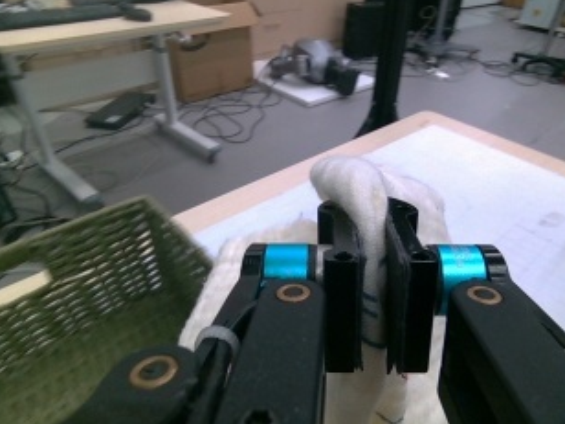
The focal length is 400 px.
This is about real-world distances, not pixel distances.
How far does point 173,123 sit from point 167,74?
248 millimetres

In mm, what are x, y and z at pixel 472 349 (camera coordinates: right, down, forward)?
(29, 21, 59)

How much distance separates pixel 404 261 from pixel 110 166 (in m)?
1.967

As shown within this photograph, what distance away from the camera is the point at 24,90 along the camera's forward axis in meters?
1.593

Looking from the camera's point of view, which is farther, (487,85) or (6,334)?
(487,85)

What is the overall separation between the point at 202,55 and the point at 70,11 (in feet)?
3.424

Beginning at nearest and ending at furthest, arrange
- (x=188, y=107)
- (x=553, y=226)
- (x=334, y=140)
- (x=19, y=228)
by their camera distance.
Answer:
(x=553, y=226)
(x=19, y=228)
(x=334, y=140)
(x=188, y=107)

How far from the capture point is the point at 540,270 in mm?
446

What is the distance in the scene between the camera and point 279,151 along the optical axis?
1.994 meters

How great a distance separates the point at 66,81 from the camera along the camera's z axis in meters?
1.721

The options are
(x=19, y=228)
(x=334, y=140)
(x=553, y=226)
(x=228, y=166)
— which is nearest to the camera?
(x=553, y=226)

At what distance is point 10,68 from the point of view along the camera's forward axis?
1.534 metres

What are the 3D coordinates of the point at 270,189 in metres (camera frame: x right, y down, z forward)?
(-0.016, -0.033, 0.600)

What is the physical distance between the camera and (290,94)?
252.6 centimetres

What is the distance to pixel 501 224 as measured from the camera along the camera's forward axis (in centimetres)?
51.9

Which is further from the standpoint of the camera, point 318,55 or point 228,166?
point 318,55

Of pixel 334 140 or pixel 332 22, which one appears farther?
pixel 332 22

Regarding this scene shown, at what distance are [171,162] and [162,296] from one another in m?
1.559

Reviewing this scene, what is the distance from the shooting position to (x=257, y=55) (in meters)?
2.933

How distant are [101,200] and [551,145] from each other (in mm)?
2247

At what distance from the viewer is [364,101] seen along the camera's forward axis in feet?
8.287

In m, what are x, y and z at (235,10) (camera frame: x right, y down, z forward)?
(-0.264, -1.167, 2.329)

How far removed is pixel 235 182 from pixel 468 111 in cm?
162.4
